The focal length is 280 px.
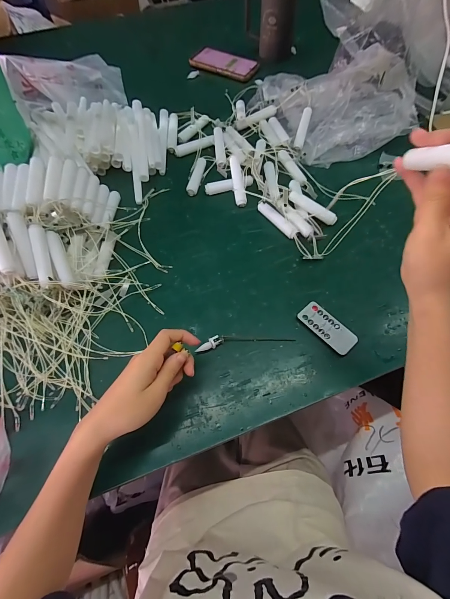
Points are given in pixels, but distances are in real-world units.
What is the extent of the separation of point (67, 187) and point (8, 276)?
6.69 inches

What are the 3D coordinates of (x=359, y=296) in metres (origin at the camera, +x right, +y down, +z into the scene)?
(0.205, -0.003, 0.430)

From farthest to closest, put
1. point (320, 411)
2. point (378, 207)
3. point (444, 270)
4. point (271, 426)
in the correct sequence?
point (320, 411), point (271, 426), point (378, 207), point (444, 270)

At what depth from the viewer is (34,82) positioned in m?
0.63

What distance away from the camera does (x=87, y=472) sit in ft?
0.90

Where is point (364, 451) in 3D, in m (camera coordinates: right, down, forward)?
(0.305, 0.333, 0.597)

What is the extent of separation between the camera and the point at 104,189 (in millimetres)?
517

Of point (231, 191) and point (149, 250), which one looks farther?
point (231, 191)

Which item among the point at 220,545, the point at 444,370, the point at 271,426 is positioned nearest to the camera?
the point at 444,370

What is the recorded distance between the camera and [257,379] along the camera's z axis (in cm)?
37.0

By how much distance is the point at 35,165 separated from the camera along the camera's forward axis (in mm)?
464

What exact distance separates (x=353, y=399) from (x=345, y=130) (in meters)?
0.62

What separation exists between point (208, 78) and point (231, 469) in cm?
92.7

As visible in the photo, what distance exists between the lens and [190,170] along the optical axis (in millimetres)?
572

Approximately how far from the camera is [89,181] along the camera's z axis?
498 mm

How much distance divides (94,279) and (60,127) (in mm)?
318

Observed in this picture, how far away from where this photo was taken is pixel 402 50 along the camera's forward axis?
57.1cm

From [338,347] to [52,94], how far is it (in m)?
0.77

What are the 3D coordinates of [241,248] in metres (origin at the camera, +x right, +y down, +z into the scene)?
(0.029, -0.084, 0.481)

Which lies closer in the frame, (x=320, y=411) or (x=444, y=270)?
(x=444, y=270)

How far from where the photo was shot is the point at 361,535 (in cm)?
51.0

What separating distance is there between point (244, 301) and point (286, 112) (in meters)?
0.45

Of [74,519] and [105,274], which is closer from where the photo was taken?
[74,519]
